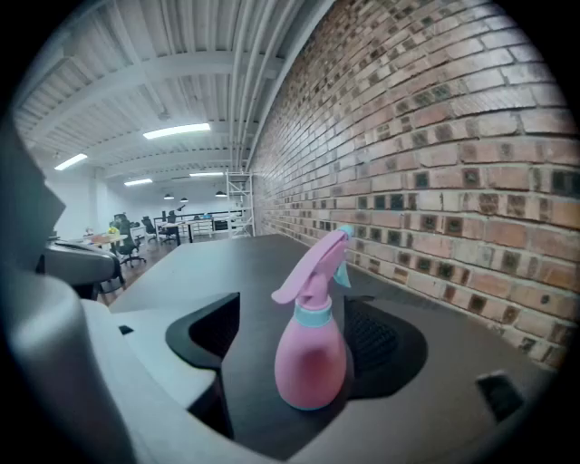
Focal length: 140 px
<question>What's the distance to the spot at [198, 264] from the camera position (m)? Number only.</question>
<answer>0.557</answer>
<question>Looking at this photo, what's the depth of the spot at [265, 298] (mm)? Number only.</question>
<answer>339</answer>
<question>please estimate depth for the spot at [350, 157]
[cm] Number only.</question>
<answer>53.1</answer>
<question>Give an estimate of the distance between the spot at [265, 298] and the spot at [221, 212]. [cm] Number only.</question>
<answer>560.2</answer>
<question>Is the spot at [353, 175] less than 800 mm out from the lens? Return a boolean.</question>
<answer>True</answer>
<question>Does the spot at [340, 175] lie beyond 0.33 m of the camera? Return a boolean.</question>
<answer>True</answer>
